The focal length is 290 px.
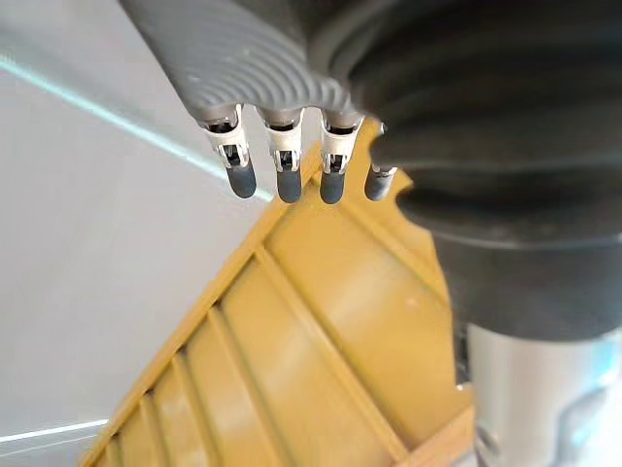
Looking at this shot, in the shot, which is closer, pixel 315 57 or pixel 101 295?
pixel 315 57

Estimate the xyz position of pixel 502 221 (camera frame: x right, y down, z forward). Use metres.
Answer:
(0.029, -0.003, 0.047)

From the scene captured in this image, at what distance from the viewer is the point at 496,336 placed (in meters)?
0.056

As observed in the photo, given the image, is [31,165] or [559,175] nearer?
[559,175]

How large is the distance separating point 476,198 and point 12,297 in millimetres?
1015

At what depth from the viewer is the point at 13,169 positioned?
55.5 cm

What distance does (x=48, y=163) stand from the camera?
0.581m

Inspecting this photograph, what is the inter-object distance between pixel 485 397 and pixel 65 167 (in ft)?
2.624

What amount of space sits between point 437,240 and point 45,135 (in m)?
0.759

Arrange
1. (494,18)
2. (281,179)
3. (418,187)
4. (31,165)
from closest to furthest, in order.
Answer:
(494,18) < (418,187) < (281,179) < (31,165)

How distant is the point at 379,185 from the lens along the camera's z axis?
17.0 centimetres

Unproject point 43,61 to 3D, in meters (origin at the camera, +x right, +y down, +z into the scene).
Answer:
(-0.471, -0.304, 0.490)

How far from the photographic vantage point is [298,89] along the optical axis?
7.8cm

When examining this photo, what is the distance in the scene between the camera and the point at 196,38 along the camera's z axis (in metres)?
0.067

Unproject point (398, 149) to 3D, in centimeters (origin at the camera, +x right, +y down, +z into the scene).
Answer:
(1.6, -1.9, 6.0)

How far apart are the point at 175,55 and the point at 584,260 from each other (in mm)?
96

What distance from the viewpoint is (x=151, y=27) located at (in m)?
0.066

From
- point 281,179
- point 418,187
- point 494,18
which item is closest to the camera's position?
point 494,18

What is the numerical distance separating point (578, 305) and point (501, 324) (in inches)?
0.47

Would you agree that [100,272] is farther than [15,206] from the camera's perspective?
Yes

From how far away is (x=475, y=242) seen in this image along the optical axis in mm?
51

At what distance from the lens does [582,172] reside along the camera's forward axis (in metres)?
0.043

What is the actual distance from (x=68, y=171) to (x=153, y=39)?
732 mm
